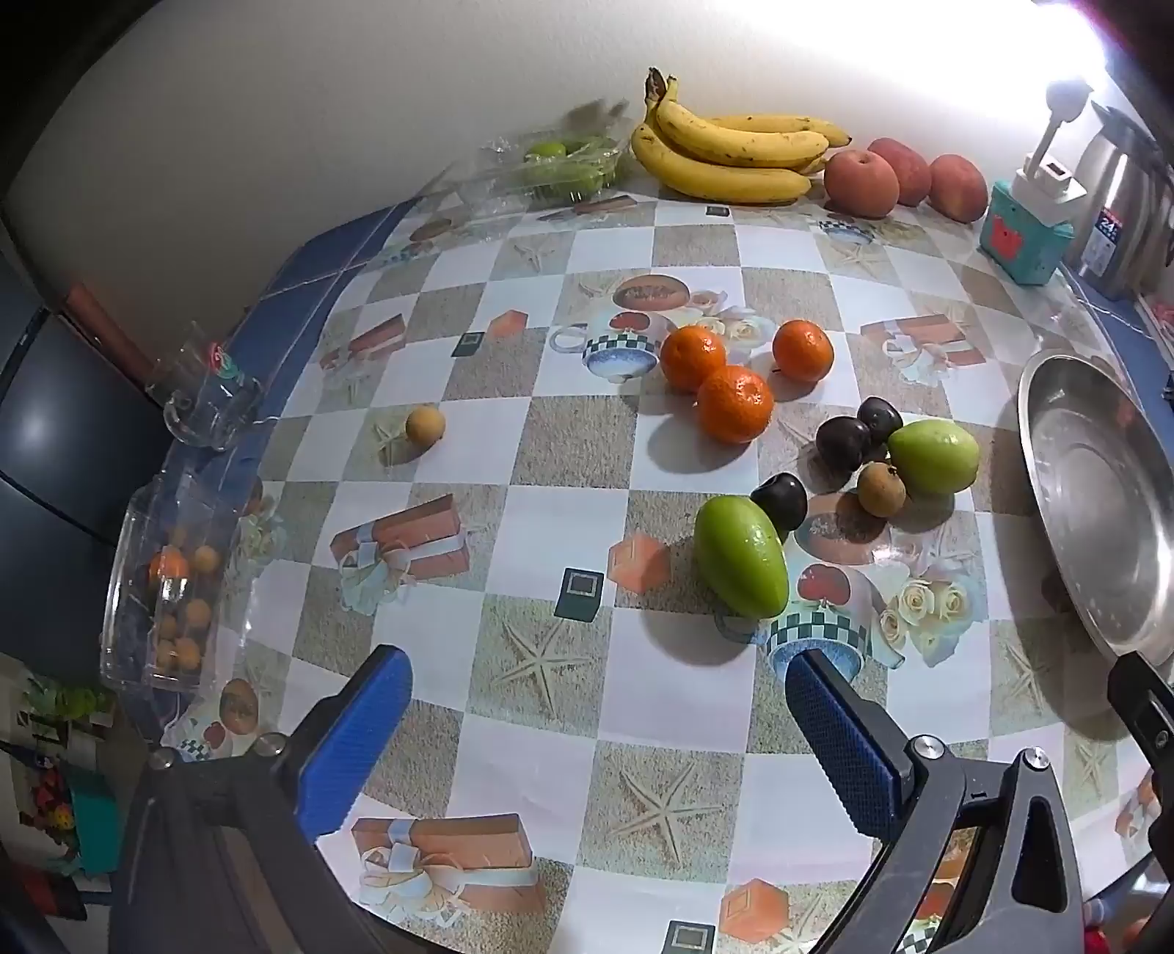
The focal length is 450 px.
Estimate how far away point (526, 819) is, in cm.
17.1
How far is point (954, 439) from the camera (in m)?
0.170
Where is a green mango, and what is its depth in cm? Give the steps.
Pixel: (739, 561)
Opposite edges: (728, 495), (749, 618)
Size in pixels = sqrt((749 - 728)^2 + (618 - 495)^2) = 125 px
Actual size ≈ 5.2 cm
Distance from the camera = focal length * actual size / size in pixels = 450 * 5.2 / 125 = 18.7 cm
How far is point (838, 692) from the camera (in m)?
0.084
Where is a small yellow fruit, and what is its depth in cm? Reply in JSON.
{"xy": [425, 422], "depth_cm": 25.4}
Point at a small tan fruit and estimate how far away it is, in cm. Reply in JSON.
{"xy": [878, 485], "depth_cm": 18.4}
